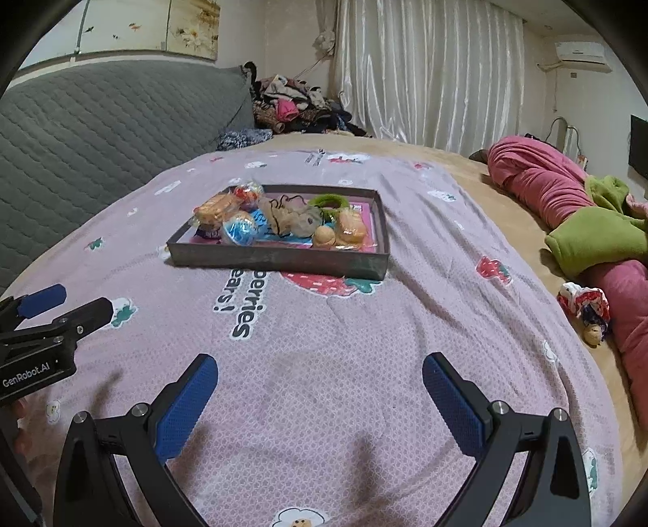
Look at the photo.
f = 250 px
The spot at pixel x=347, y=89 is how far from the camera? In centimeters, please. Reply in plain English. Along the camera's viewing axis, the spot at pixel x=347, y=89 is 192.5 cm out.
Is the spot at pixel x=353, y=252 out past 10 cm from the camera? yes
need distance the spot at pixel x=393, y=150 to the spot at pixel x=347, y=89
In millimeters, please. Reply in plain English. Measured point to point, the spot at pixel x=393, y=150 and the spot at pixel x=347, y=89 are 1549 mm apart.
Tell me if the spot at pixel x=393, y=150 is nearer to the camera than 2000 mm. yes
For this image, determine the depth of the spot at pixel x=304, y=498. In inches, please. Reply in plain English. The depth of the spot at pixel x=304, y=498 is 4.3 in.
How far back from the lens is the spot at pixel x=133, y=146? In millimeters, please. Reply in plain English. The spot at pixel x=133, y=146 lies at roughly 598 mm from the camera.
